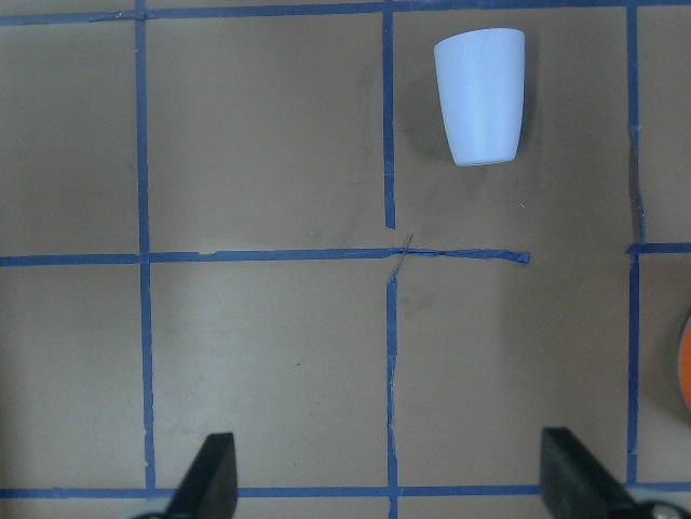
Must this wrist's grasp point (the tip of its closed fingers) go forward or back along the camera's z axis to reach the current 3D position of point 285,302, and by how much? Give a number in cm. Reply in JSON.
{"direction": "forward", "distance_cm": 33.2}

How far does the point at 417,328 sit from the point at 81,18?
442mm

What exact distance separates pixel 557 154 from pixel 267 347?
33.8 centimetres

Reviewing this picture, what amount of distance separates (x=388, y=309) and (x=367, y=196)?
112mm

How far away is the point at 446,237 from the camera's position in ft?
1.599

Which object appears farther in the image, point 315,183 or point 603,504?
point 315,183

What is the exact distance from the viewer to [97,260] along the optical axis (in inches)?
19.41

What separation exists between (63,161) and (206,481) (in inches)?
18.43

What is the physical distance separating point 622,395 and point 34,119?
2.086 ft

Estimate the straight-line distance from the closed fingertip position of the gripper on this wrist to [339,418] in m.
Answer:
0.351

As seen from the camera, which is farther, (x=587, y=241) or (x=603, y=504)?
(x=587, y=241)

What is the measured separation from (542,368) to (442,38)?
0.333 m

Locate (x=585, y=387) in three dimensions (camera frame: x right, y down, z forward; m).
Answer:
(0.234, 0.124, 0.492)

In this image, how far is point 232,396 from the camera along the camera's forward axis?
0.497 meters

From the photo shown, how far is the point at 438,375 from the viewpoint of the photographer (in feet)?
1.618

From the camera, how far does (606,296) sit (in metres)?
0.487

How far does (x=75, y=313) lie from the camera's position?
0.496m

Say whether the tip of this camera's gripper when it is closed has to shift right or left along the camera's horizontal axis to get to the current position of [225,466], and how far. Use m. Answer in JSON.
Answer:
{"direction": "left", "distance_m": 0.045}

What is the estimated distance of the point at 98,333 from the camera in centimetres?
49.6

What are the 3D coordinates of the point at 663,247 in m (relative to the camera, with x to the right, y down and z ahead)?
(0.306, -0.014, 0.484)

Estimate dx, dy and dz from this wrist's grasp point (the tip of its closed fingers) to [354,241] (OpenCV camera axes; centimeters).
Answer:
(-0.5, -7.7, 32.8)

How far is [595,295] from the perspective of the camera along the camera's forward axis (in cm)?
48.8

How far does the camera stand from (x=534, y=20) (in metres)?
0.477

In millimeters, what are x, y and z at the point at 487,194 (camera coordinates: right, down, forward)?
(136, -65, 485)
